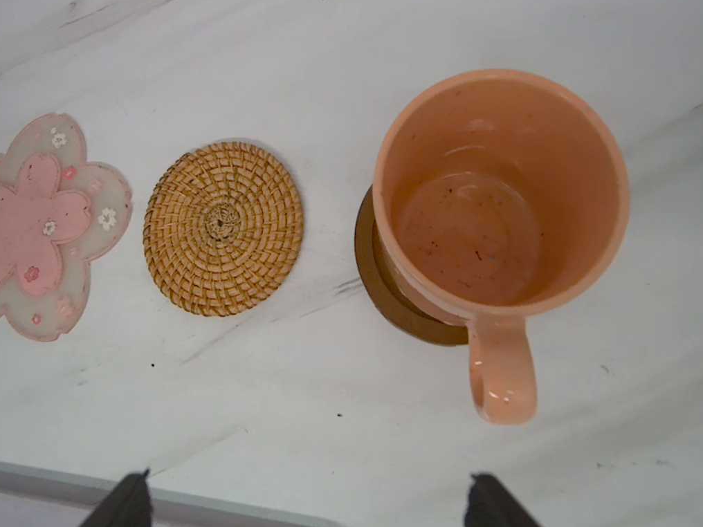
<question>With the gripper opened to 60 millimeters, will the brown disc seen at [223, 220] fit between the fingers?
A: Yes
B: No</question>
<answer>B</answer>
